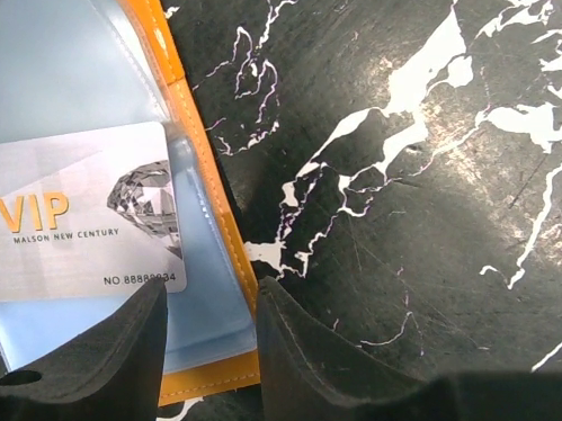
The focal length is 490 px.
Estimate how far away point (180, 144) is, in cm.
15.2
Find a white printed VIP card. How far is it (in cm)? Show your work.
Location: (58, 203)
Edges: (47, 137), (69, 297)
Apparent size = √((69 − 47)² + (297 − 137)²) = 162 px
True size ≈ 5.4 cm
Depth = focal length × true size ÷ apparent size = 490 × 5.4 ÷ 162 = 16.3 cm
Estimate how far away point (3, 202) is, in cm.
16.4
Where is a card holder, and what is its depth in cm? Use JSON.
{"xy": [30, 70], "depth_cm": 15.0}
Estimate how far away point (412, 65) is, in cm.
14.0
